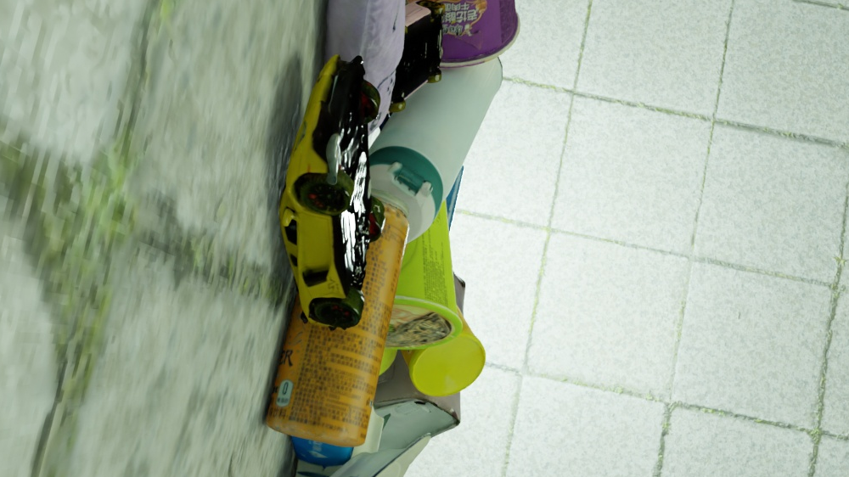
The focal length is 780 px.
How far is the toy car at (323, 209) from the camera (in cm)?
36.6
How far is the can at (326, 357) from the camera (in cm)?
45.8
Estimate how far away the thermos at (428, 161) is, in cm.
58.8
